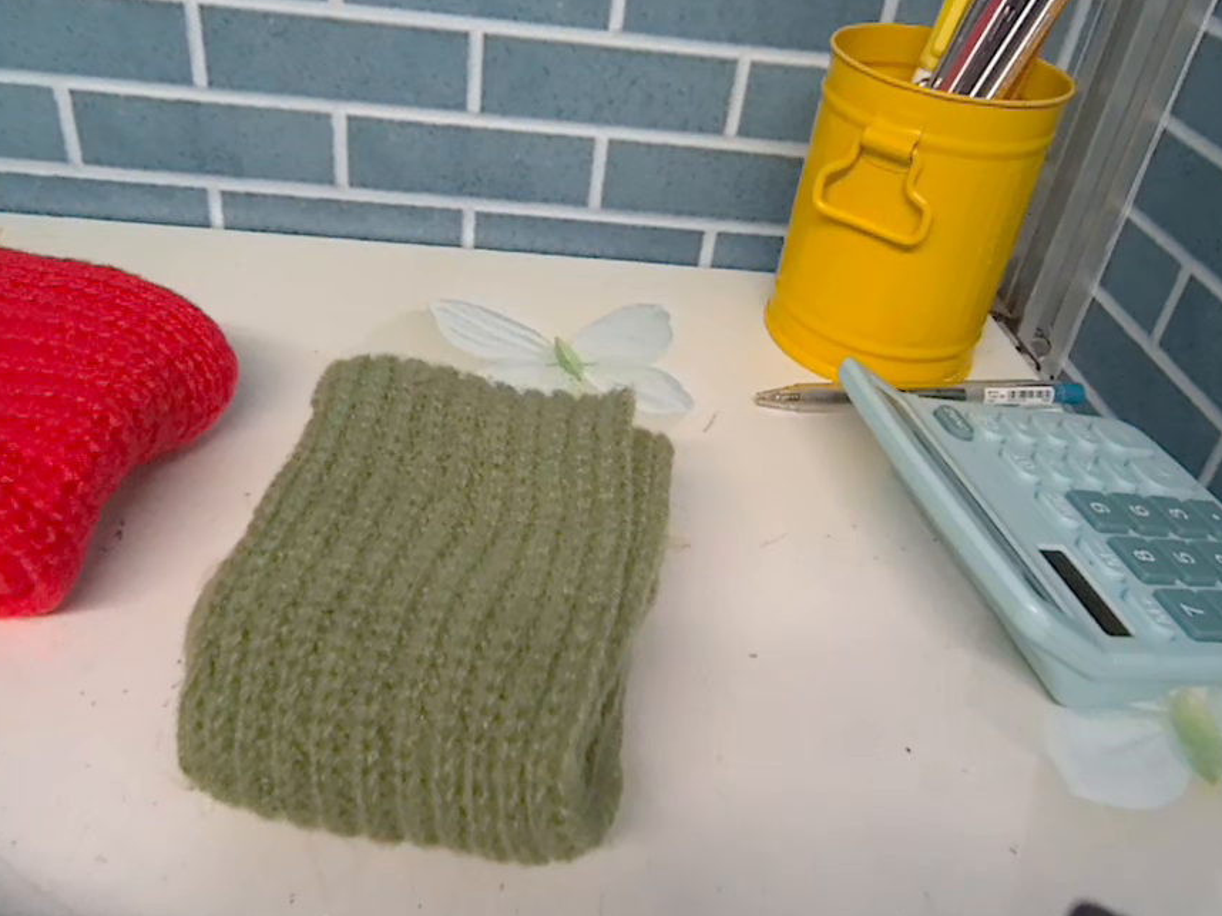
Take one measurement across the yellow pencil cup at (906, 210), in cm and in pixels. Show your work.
True span ≈ 8.6 cm
Edge pixels: (801, 182), (1014, 239)
Span in the image = √((1014 − 801)² + (239 − 182)²) = 220 px
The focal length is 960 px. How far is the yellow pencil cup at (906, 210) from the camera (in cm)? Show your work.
Distance from the camera = focal length × true span / span in the image = 960 × 8.6 / 220 = 37.5 cm
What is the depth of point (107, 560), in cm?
28.6
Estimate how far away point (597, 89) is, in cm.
46.0
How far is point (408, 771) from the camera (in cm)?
20.5
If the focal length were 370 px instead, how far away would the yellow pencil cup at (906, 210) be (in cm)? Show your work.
Distance from the camera = focal length × true span / span in the image = 370 × 8.6 / 220 = 14.5 cm
